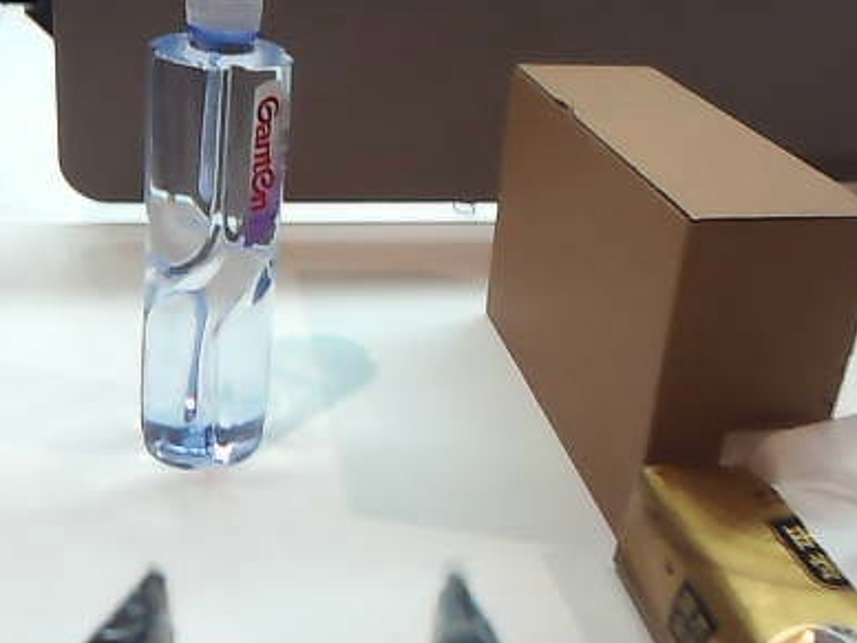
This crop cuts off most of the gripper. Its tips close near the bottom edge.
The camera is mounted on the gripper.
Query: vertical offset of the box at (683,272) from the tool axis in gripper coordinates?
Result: 14.2cm down
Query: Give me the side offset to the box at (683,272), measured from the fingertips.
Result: 12.2cm to the right
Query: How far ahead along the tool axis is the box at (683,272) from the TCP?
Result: 28.3cm
